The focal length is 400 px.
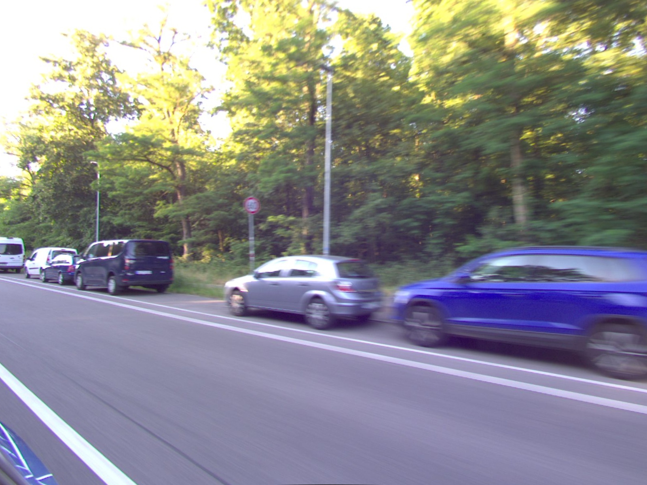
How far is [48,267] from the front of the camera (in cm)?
2031

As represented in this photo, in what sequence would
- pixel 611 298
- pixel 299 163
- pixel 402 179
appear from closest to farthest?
pixel 611 298, pixel 402 179, pixel 299 163

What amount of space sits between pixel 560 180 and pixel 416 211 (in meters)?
5.98

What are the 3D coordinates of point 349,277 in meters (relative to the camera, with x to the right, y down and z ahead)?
(0.51, 0.67, 7.91)

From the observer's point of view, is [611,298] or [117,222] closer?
[611,298]

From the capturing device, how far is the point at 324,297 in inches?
313

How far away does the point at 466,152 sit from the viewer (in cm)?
1505

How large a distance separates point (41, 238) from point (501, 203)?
55329 mm

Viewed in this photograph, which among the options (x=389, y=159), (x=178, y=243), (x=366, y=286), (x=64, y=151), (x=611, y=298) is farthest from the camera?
(x=64, y=151)

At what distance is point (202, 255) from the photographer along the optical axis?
28.5 metres

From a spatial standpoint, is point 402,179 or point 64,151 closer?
point 402,179

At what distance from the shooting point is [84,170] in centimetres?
3440

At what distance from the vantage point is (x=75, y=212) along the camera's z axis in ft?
113

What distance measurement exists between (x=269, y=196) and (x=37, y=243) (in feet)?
144

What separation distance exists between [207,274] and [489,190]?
15131 mm

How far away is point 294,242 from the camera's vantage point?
74.3 ft

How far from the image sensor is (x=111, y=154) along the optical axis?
77.7 feet

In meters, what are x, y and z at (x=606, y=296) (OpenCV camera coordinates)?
(3.49, 0.65, 4.91)

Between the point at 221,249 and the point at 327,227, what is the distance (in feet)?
38.8

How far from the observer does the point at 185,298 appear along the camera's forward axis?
14387 mm

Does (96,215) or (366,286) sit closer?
(366,286)

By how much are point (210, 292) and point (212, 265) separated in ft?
33.0

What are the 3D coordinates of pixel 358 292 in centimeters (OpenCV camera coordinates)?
(68, 95, 786)
